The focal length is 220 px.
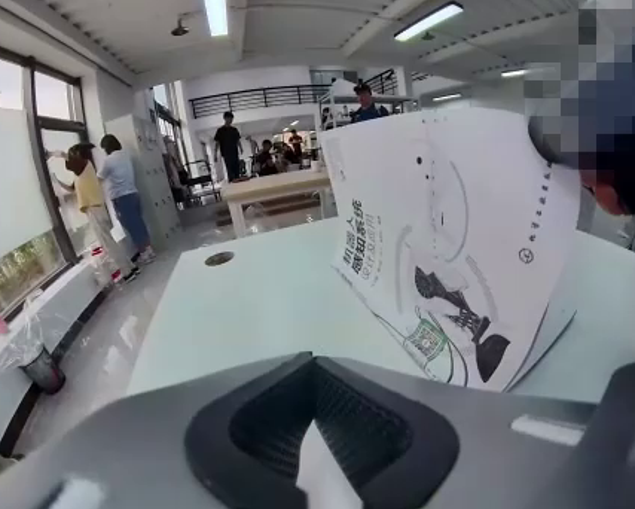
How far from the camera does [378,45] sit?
10.205ft

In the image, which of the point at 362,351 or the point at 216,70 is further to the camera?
the point at 216,70

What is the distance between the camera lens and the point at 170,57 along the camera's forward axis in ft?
7.787

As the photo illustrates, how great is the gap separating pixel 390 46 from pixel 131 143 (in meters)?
4.591

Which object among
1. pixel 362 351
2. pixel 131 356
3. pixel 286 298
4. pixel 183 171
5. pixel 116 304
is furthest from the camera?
pixel 183 171

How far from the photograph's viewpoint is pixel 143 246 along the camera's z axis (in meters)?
2.347

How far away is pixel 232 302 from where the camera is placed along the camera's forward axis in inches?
10.91

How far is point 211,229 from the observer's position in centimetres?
321.9

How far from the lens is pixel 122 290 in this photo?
1.815m

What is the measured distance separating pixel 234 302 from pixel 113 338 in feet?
5.902

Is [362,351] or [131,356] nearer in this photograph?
[362,351]

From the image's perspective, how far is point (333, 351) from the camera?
0.194 m

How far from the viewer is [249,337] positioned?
22.1 centimetres

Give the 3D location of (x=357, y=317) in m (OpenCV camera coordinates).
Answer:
(0.042, 0.067, 0.230)

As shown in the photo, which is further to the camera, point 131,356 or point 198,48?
point 198,48

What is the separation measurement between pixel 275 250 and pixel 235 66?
432.2 centimetres

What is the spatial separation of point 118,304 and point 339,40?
494.5cm

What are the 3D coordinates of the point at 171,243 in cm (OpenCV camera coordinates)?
(-208.9, -14.8, 286.1)

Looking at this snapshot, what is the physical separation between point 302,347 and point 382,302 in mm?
94

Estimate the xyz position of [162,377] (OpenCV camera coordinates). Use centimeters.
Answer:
(-14.7, 11.9, 17.4)

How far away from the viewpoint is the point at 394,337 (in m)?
0.198

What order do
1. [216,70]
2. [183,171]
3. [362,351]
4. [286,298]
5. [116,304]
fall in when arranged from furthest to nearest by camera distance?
1. [183,171]
2. [216,70]
3. [116,304]
4. [286,298]
5. [362,351]

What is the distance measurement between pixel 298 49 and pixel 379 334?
4.775 m
